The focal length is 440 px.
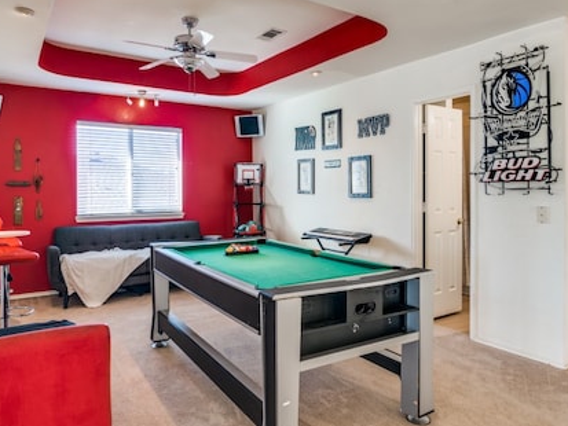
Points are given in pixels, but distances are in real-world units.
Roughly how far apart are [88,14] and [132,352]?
285 centimetres

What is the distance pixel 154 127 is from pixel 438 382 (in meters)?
4.77

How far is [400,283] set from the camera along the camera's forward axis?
2.63 meters

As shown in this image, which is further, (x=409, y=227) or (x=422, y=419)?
(x=409, y=227)

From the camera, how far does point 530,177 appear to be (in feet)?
11.2

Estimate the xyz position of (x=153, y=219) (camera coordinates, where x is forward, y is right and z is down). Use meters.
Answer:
(6.19, -1.85, 0.08)

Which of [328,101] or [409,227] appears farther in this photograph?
[328,101]

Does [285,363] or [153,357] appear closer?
[285,363]

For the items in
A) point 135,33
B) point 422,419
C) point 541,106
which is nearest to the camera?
point 422,419

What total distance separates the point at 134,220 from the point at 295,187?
2.28 meters

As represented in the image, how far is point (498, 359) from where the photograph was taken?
11.6 feet

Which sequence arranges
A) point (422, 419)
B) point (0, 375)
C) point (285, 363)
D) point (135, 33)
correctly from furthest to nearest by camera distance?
point (135, 33) > point (422, 419) > point (285, 363) > point (0, 375)

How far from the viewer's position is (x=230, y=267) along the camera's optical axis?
2885mm

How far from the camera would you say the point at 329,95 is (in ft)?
17.5

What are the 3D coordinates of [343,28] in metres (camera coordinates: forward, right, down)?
(3.95, 0.53, -1.68)

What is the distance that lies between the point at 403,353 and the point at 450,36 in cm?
253

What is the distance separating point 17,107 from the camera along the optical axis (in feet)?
16.9

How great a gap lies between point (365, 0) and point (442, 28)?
0.83 meters

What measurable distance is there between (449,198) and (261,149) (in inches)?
118

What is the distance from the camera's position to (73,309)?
4797 mm

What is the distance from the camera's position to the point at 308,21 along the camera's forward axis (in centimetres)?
387

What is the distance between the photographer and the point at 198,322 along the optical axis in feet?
14.4

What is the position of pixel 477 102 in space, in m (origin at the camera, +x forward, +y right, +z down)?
(3.80, 1.65, -0.95)
